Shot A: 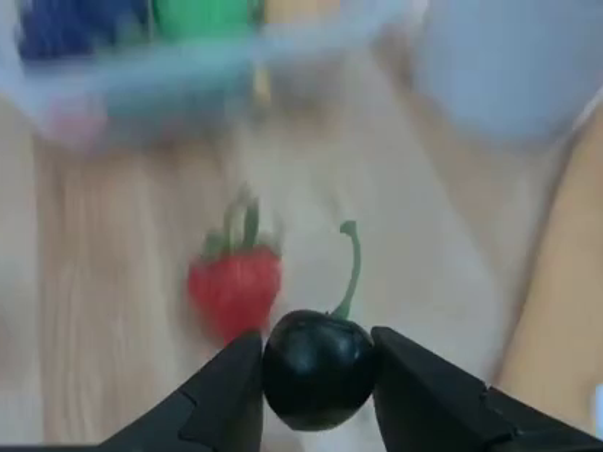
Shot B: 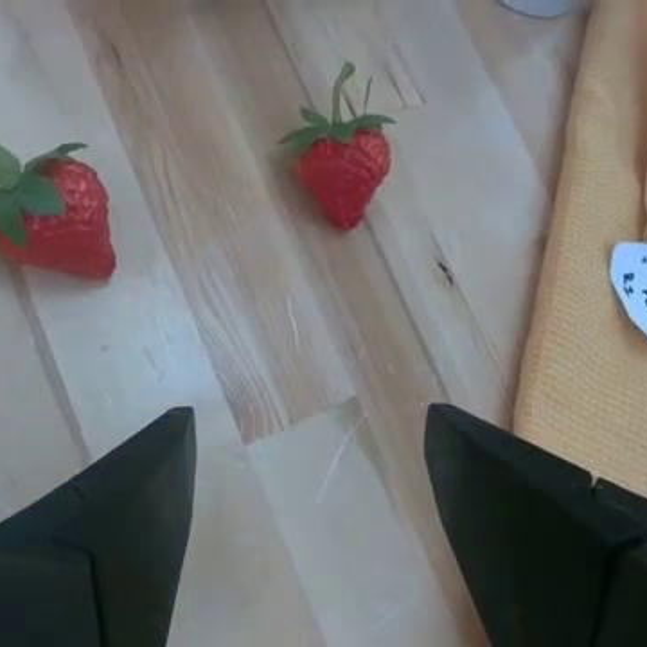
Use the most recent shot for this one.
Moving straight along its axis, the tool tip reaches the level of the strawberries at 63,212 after 2 inches.
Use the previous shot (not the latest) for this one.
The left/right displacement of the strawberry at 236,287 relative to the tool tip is 1 inch to the left.
